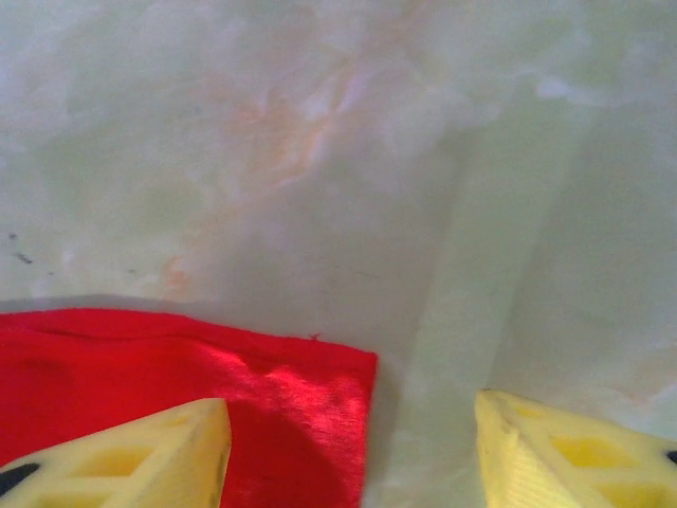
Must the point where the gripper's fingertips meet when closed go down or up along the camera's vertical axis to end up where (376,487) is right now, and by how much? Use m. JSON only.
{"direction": "down", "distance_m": 0.018}

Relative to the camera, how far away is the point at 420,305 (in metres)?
0.098

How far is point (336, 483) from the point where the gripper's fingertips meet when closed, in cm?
1.8

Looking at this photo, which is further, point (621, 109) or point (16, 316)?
point (16, 316)

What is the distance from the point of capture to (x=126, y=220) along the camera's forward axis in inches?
4.48

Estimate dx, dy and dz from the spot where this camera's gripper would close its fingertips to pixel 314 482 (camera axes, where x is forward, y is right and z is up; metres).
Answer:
(0.005, -0.008, -0.018)

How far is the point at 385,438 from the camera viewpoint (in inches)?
3.82

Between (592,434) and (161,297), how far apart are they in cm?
10.2

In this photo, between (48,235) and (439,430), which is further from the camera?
(48,235)

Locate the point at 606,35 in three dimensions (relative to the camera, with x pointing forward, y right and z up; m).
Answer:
(0.095, 0.062, 0.051)

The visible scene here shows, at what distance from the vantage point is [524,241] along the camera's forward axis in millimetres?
95

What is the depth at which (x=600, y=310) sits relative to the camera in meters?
0.091

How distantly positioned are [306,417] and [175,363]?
3.7 centimetres

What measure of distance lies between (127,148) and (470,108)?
0.093m

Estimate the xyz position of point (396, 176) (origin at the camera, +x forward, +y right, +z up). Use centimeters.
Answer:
(10.1, 1.3, 1.9)

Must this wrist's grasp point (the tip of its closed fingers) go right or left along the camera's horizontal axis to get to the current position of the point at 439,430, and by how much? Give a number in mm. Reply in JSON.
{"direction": "right", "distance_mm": 21}

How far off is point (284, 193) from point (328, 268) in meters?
0.023

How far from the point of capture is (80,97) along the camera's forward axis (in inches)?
4.71

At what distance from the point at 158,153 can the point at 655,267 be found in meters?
0.126

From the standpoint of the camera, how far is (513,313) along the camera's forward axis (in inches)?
3.70

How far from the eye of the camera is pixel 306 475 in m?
0.098

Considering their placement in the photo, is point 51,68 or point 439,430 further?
point 51,68

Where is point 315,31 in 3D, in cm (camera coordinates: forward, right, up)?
(10.8, -0.7, 5.9)

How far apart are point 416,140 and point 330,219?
0.094ft

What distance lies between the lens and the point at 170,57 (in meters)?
0.115
